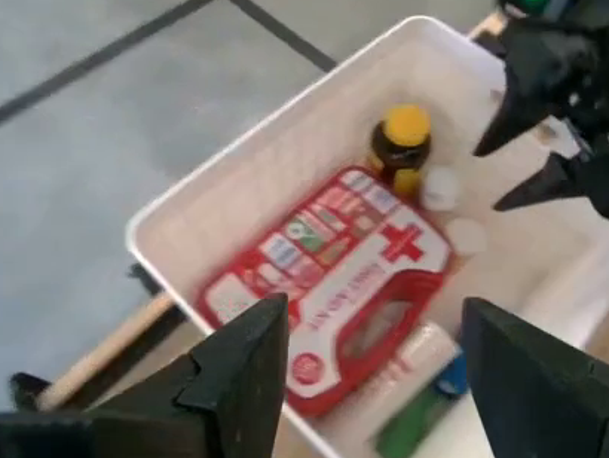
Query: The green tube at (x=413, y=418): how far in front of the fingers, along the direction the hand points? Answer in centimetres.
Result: 28.6 centimeters
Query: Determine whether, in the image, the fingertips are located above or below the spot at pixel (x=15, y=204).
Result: below
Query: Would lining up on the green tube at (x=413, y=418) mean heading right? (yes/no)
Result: yes
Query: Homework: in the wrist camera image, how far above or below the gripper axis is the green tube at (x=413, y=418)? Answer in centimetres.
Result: 27.2 centimeters down
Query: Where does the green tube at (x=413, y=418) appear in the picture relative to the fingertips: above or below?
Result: below
